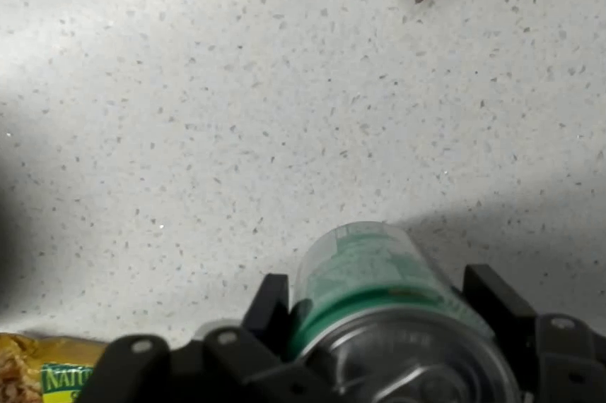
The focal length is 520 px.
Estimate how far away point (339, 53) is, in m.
0.23
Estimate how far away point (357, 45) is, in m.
0.23
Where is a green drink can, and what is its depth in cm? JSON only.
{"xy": [392, 336], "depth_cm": 12.0}
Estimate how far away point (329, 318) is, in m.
0.12
